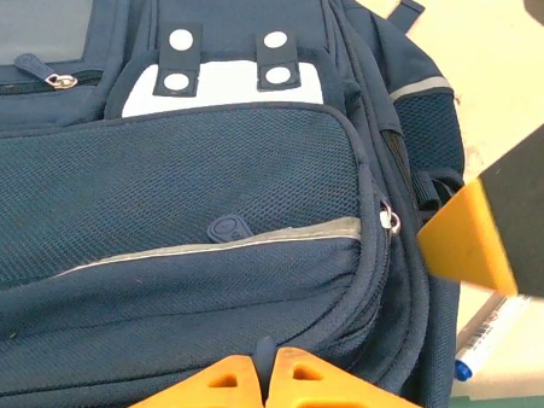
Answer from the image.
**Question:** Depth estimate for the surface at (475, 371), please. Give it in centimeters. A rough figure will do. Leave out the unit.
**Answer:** 28

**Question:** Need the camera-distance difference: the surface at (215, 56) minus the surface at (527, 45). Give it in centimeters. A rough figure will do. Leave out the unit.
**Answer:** -21

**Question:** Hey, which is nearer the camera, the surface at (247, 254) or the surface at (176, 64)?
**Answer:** surface at (247, 254)

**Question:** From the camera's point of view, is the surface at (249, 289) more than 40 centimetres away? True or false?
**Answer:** false

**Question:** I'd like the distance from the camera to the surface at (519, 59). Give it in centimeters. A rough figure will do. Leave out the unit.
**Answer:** 48

